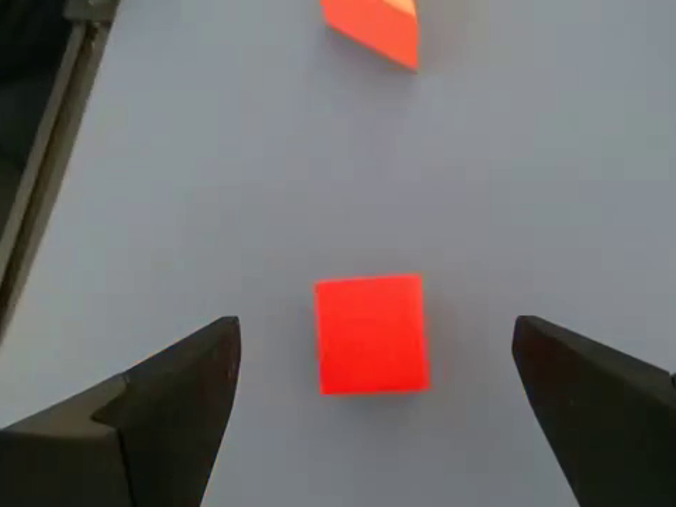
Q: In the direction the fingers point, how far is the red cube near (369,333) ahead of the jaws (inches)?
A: 0.6 in
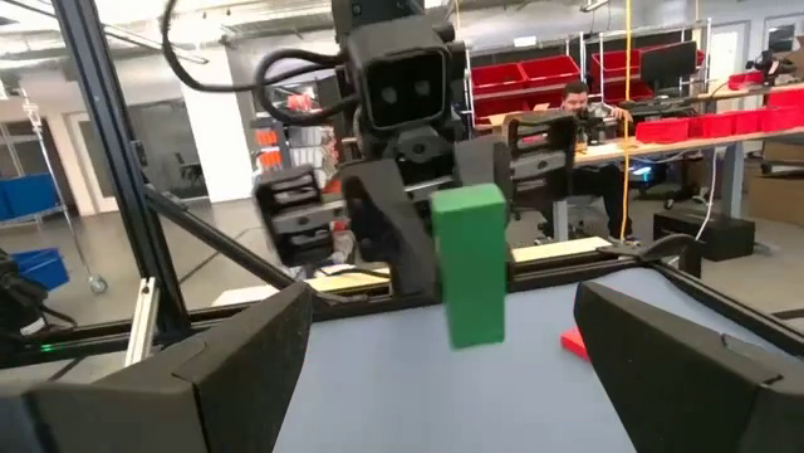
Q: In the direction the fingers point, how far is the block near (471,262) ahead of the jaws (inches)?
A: 1.8 in
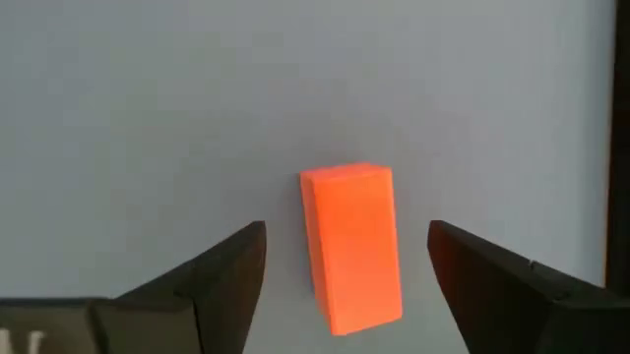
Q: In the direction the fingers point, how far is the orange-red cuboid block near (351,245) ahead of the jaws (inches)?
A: 0.2 in
